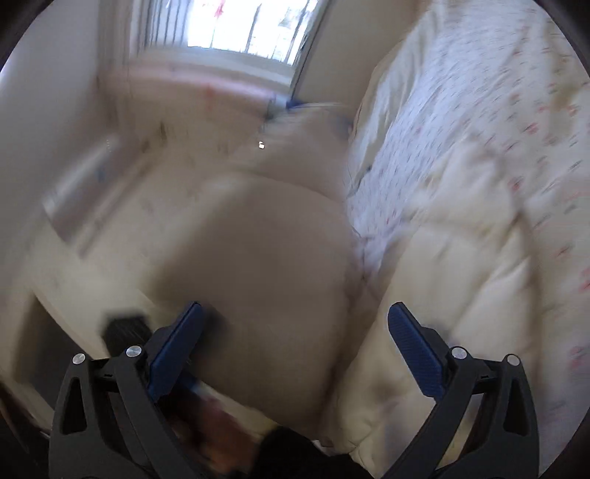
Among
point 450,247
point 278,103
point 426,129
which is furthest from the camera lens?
point 278,103

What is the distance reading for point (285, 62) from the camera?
104.5 centimetres

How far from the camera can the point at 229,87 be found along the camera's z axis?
1.005 m

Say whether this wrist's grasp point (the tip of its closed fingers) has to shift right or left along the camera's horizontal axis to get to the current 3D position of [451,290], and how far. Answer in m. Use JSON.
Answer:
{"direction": "right", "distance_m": 0.120}

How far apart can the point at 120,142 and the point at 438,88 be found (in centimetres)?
197.3

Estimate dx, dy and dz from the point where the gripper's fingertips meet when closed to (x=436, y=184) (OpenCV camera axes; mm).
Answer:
(165, -101, 92)

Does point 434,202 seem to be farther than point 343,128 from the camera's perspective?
No

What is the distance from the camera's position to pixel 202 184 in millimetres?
1478

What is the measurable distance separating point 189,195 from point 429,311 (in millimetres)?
1543

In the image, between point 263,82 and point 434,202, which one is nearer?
point 434,202

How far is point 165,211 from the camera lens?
4.292 feet

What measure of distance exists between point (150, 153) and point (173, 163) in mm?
269

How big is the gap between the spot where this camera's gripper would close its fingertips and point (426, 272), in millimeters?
134

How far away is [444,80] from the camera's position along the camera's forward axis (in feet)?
0.833

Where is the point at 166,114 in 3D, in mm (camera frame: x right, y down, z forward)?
(-1003, -982, 1378)

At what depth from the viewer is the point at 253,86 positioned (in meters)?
1.042

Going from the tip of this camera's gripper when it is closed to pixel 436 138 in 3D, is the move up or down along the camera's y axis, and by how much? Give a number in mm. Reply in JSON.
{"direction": "up", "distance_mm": 180}

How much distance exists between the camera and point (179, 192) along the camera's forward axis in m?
1.398

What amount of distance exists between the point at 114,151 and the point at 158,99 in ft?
1.694

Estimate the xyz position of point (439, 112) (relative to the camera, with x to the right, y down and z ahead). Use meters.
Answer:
(0.229, -0.200, 0.259)

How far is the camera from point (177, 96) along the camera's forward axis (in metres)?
1.129

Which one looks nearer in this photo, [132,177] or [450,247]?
[450,247]

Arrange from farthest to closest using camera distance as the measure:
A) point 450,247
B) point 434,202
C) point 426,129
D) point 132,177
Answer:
point 132,177, point 426,129, point 434,202, point 450,247

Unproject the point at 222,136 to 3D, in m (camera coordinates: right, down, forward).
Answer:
(-0.504, -0.729, 1.426)

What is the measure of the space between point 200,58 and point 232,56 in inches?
8.27

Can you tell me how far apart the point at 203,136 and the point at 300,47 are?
0.967 m

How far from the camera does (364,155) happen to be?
71.2 cm
